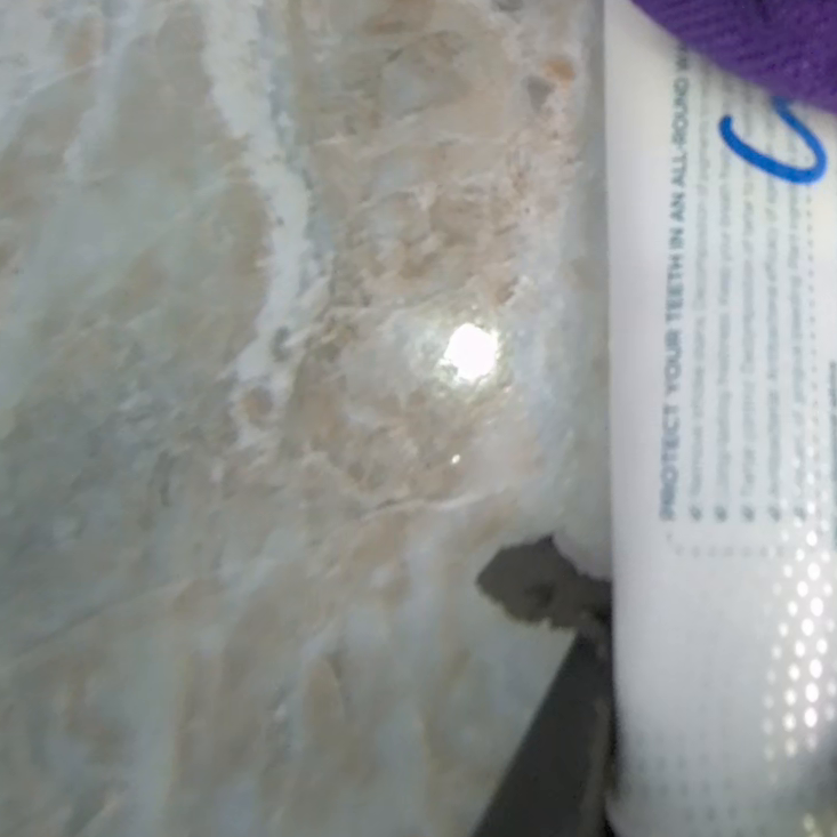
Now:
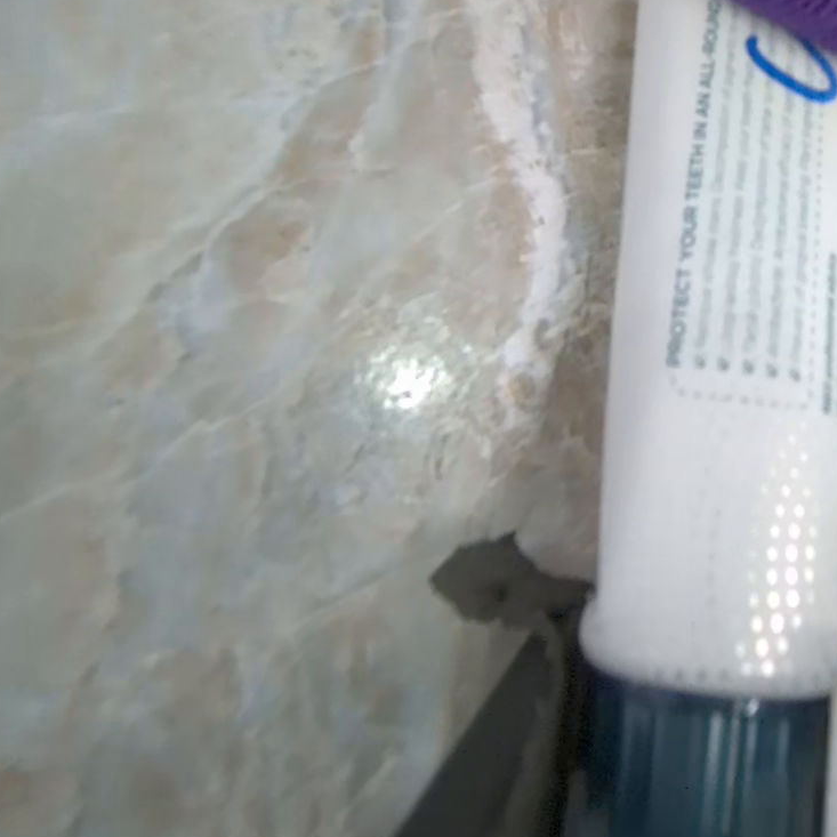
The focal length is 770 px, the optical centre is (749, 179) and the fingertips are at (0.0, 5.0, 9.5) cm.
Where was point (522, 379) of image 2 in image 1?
[257, 394]
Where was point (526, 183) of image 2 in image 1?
[263, 181]
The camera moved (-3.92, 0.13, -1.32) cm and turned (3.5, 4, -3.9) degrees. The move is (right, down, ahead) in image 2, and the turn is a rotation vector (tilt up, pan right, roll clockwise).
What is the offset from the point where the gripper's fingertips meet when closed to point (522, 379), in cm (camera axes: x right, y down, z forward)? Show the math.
Same point in image 1: (257, 394)
Lens distortion: small
With the camera's turn undone = (257, 394) rotated by (-3.5, -4, 3.9) degrees = (151, 419)
Shift in x = 151 - 522 = -371 px
Pixels from centre = 151 - 749 = -598 px
Depth = (focal length * move right - pixels from centre * move ahead) / shift = (770 * (-3.92) - (-598) * (-1.32)) / (-371) = (-3018.4 - 789.36) / (-371) = -3807.76 / (-371) = 10.3 cm
Right of the camera ≈ -3.0 cm
Down from the camera ≈ 2.5 cm
Offset = (right, down, depth) - fingertips = (-3.0, 2.5, 10.3) - (0.0, 5.0, 9.5) = (-3.0, -2.5, 0.8) cm
If I closed now, would that point be between the fingertips? no
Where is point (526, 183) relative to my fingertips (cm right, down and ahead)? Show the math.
Same point in image 1: (263, 181)
Lens distortion: small
With the camera's turn undone = (263, 181) rotated by (-3.5, -4, 3.9) degrees = (183, 193)
Shift in x = 183 - 526 = -343 px
Pixels from centre = 183 - 749 = -566 px
Depth = (focal length * move right - pixels from centre * move ahead) / shift = (770 * (-3.92) - (-566) * (-1.32)) / (-343) = (-3018.4 - 747.12) / (-343) = -3765.52 / (-343) = 11.0 cm
Right of the camera = (x - centre x) * depth / focal length = (526 - 749) * 11.0 / 770 = -3.2 cm
Down from the camera = (y - centre y) * depth / focal length = (183 - 179) * 11.0 / 770 = 0.1 cm
Offset = (right, down, depth) - fingertips = (-3.2, 0.1, 11.0) - (0.0, 5.0, 9.5) = (-3.2, -4.9, 1.5) cm
If I closed now, would that point be between the fingertips? no
